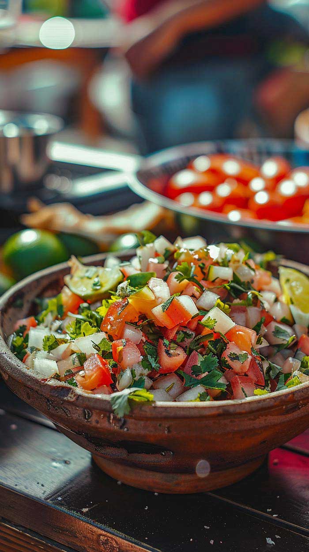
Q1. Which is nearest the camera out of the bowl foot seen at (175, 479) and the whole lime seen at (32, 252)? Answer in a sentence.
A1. Between the whole lime seen at (32, 252) and the bowl foot seen at (175, 479), the nearer to the camera turns out to be the bowl foot.

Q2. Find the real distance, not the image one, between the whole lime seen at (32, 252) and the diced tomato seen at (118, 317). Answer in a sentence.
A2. Between the whole lime seen at (32, 252) and the diced tomato seen at (118, 317), the distance is 0.278 m.

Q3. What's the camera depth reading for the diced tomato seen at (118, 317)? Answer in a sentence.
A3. Along the camera's viewing axis, the diced tomato seen at (118, 317) is 0.553 m out.

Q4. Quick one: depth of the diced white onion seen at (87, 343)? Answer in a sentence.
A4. Looking through the camera, the diced white onion seen at (87, 343) is about 0.556 m away.

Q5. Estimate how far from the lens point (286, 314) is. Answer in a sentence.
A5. Looking through the camera, point (286, 314) is about 0.615 m away.

